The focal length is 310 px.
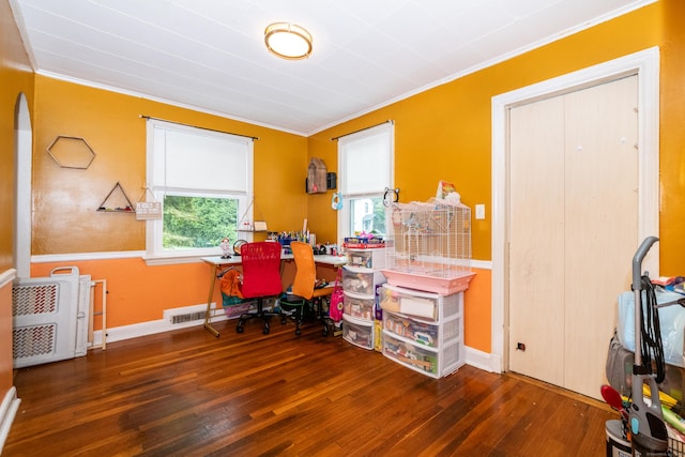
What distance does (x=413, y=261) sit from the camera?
3119 millimetres

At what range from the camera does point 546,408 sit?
81.1 inches

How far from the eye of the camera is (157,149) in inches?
138

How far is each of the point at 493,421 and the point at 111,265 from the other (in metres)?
3.69

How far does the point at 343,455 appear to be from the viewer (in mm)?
1629

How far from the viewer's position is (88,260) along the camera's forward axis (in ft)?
10.2

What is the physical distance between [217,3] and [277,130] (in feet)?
8.21

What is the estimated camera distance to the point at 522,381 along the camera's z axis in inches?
95.0

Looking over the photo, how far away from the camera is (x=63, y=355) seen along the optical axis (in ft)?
9.02

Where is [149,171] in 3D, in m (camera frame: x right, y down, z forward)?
(-2.16, -0.64, 3.46)

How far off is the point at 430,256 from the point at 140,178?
3.21 metres

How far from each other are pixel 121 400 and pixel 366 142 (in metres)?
3.40

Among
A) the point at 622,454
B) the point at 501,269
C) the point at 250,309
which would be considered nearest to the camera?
the point at 622,454

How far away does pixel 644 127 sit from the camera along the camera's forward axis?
6.22ft

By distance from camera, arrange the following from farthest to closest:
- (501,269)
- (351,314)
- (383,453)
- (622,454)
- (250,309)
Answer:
(250,309), (351,314), (501,269), (383,453), (622,454)

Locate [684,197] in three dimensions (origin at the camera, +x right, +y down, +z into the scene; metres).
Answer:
(1.96, -0.18, 1.77)

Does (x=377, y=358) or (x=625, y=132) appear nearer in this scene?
(x=625, y=132)

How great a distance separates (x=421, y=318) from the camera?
2576mm

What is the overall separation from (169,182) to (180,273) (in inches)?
42.2

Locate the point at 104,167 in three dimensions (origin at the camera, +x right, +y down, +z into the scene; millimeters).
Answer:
(-2463, -631, 3193)

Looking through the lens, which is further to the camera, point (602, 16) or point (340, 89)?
point (340, 89)

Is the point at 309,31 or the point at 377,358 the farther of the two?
the point at 377,358

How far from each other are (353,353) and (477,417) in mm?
1232
